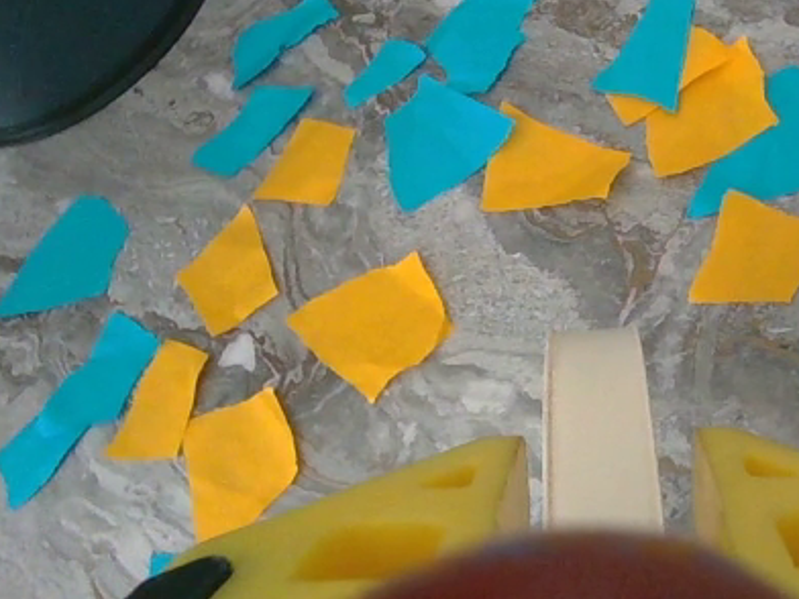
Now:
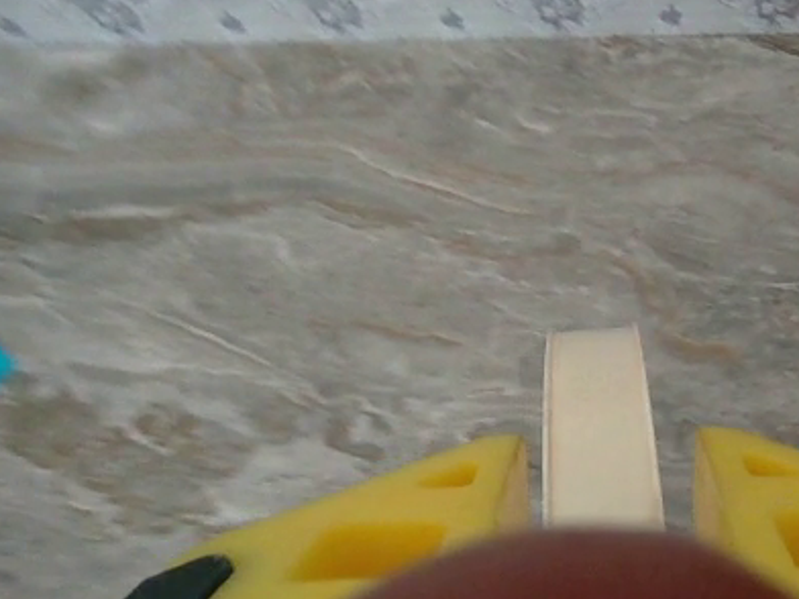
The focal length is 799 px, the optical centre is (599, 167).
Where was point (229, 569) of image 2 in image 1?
on the gripper
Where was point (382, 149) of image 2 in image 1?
out of view
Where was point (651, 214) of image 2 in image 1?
out of view
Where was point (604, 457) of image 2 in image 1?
moved
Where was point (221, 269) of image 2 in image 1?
out of view
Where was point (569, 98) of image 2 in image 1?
out of view
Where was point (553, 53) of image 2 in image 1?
out of view
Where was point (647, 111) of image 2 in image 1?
out of view
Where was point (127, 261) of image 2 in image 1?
out of view
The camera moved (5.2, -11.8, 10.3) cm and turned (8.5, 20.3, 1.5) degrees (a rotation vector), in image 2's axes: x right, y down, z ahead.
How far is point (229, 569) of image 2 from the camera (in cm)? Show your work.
Match in image 1: it moves with the camera, so can't triangulate
Estimated depth ≈ 6.3 cm
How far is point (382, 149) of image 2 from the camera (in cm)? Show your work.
Match in image 1: out of view, so can't triangulate
Estimated depth ≈ 38.7 cm
